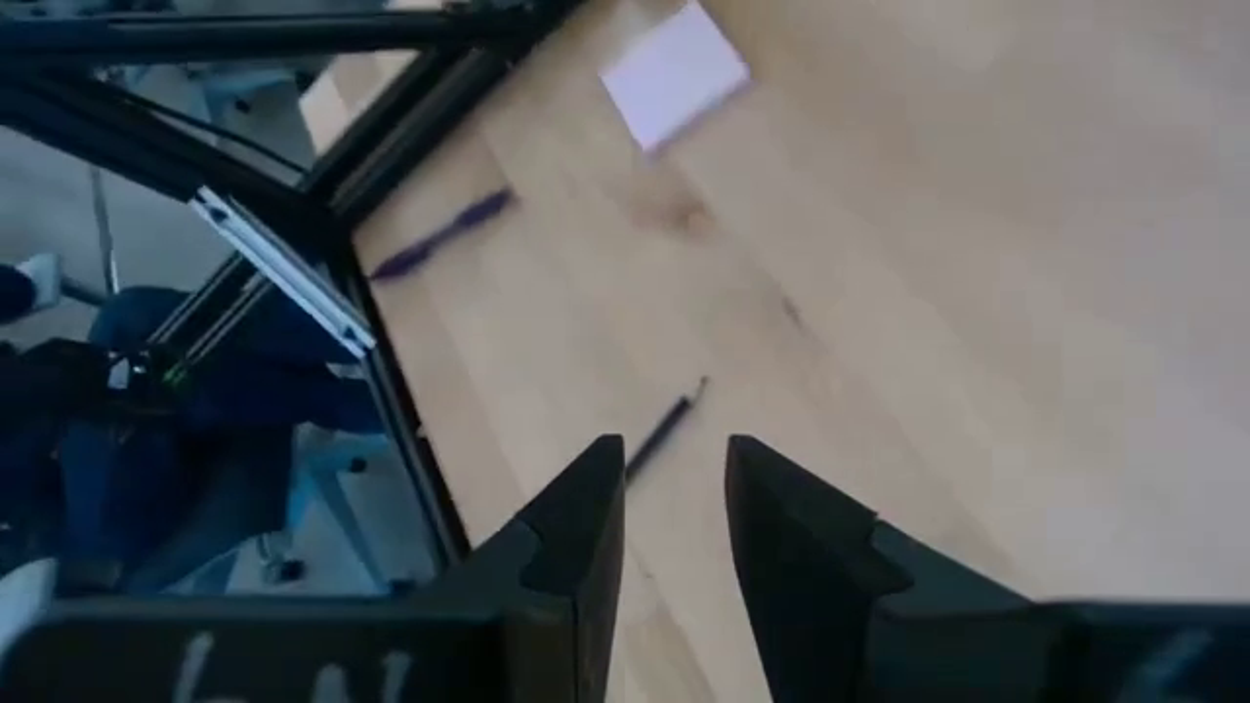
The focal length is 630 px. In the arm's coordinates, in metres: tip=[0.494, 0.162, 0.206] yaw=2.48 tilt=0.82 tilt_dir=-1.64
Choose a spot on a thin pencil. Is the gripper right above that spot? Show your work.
Thin pencil: pixel (663, 430)
Going straight down, the gripper lands at: (885, 510)
Gap right in the image ≈ -0.108 m
Gap up in the image ≈ 0.044 m
Image right, in the arm's axes = (cos(yaw), sin(yaw)) = (cos(2.48), sin(2.48)) = (-0.789, 0.614)
Image up, in the arm's axes = (-sin(yaw), cos(yaw)) = (-0.614, -0.789)
Move = gap right × image right + gap up × image up = -0.108 × (-0.789, 0.614) + 0.044 × (-0.614, -0.789) = (0.058, -0.101) m
Target = tip + move = (0.494, 0.162) + (0.058, -0.101) = (0.552, 0.061) m
Distance to move = √(0.058² + (-0.101)²) = 0.116 m
Lined up (within 0.02 m)? 0.116 ≥ 0.02, so no
